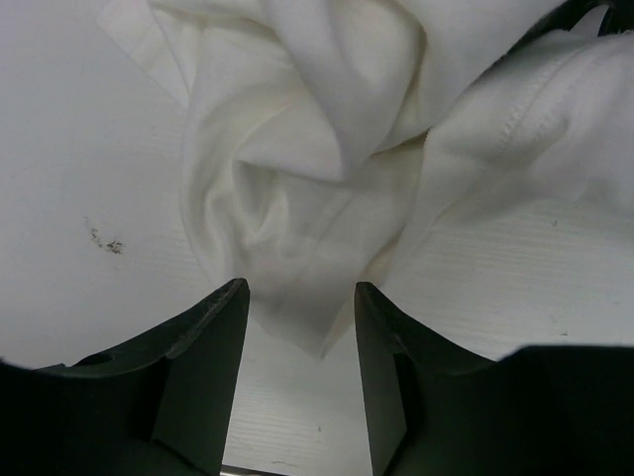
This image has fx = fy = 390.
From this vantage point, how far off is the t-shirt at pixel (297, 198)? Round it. 0.16m.
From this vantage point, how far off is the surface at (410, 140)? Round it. 0.14m.
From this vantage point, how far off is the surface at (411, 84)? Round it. 0.11m.
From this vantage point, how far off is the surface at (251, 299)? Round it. 0.18m.
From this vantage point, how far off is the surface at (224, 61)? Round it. 0.14m.
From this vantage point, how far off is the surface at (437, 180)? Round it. 0.13m.
